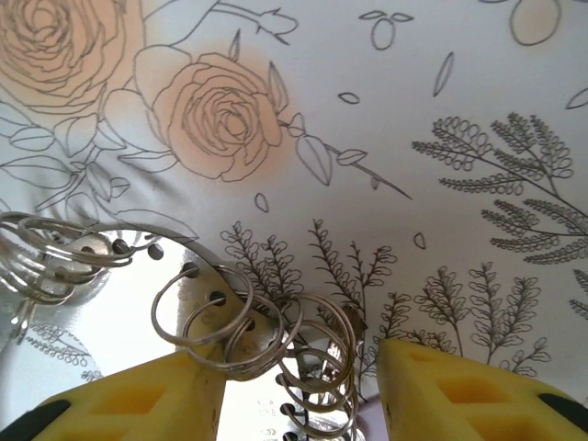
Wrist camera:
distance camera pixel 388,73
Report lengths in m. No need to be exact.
Roughly 0.07 m from the viewpoint.

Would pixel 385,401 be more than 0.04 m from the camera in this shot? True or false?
True

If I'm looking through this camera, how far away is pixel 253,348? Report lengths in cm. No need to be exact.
About 10 cm from the camera.

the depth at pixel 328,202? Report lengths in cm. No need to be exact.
Maybe 8 cm.

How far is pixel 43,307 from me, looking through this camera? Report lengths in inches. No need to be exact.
I'd estimate 4 in.

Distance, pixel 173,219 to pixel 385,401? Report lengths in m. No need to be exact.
0.07 m

